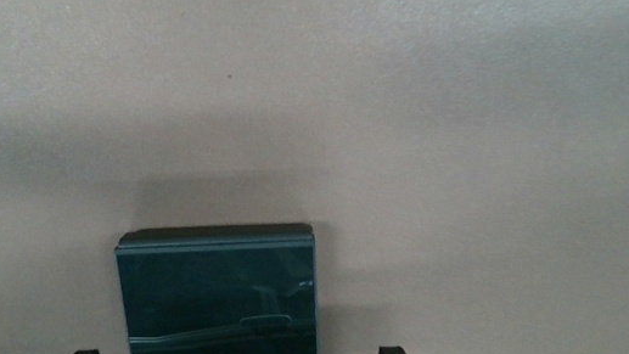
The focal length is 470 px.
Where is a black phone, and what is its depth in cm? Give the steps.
Pixel: (218, 331)
Edges: (128, 335), (315, 329)
Span in pixels = √((315 − 128)² + (335 − 329)²) = 187 px
Real span ≈ 6.8 cm
Depth = focal length × real span / span in pixels = 470 × 6.8 / 187 = 17.1 cm
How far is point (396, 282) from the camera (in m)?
0.181
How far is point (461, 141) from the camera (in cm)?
16.7
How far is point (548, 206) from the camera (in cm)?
17.2
